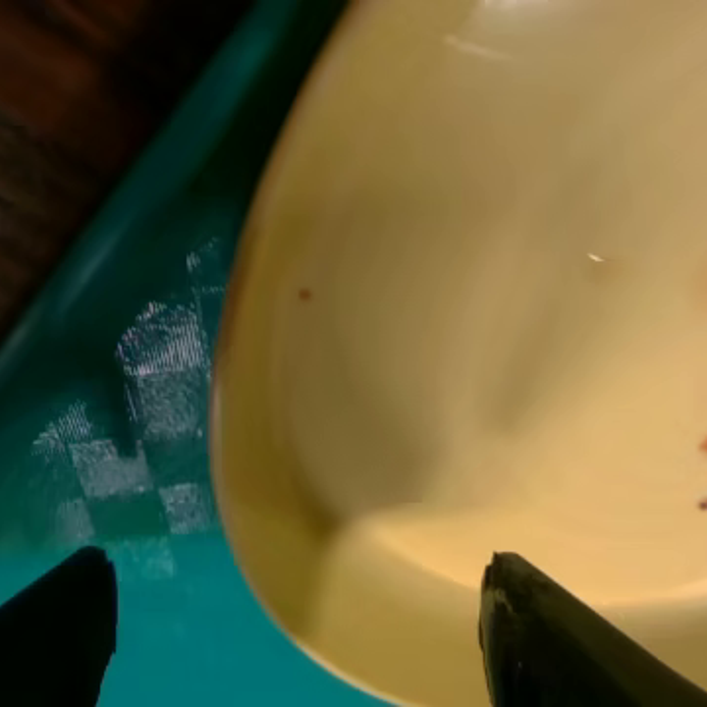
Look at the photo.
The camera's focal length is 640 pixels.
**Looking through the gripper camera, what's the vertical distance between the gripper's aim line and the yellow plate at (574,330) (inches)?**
Just 1.3 inches up.

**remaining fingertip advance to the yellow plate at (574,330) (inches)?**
0.8 inches or so.

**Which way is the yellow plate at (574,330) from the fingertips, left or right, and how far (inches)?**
My estimate is 1.7 inches to the right.

